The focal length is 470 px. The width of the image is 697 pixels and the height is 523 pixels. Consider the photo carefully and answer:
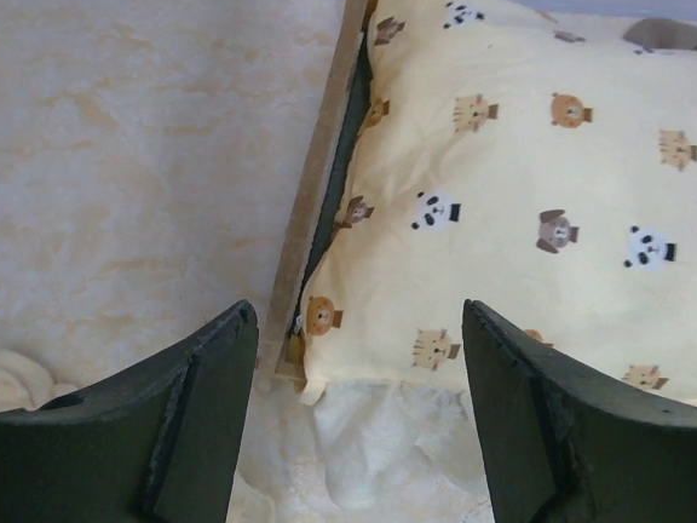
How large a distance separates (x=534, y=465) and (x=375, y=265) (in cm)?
20.7

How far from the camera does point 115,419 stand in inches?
2.60

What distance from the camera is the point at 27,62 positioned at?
0.473 m

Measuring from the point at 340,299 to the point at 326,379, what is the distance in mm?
52

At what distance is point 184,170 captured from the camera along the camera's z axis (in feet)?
1.518

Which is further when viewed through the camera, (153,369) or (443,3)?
(443,3)

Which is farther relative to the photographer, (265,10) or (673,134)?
(265,10)

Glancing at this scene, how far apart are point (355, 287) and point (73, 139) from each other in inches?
13.52

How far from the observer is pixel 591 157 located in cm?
31.6

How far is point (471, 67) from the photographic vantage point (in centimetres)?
32.7

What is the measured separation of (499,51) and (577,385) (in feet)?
1.017

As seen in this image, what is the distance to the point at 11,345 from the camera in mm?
393

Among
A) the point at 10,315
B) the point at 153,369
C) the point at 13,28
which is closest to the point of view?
the point at 153,369

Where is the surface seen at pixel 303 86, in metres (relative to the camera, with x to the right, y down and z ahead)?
(-0.049, -0.191, 0.511)

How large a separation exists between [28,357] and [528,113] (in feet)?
1.420

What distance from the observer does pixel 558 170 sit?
312 mm

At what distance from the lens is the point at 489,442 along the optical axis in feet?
0.396

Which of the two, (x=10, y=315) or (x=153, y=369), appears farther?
(x=10, y=315)

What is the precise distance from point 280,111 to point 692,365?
422 millimetres

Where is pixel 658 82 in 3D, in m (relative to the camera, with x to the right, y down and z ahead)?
(0.229, -0.132, 0.338)

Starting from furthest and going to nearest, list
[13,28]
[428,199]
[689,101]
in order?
[13,28]
[689,101]
[428,199]

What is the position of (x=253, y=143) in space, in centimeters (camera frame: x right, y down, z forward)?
(-9.7, -12.1, 48.2)

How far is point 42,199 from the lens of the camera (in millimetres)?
434
